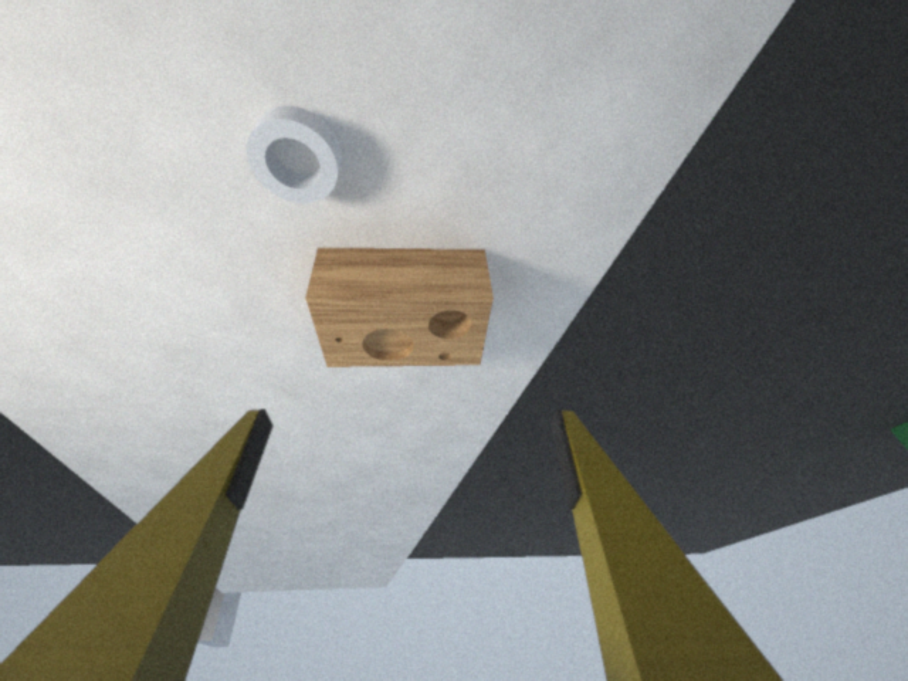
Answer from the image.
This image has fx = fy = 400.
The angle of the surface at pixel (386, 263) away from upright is 0°.
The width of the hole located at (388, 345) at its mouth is 42 millimetres.
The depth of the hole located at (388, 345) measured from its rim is 8 millimetres.
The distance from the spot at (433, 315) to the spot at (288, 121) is 150 millimetres.
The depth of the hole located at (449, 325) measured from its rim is 21 millimetres.
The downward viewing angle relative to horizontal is 39°.
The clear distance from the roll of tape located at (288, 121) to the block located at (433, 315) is 50 millimetres.
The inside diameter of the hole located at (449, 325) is 34 millimetres.
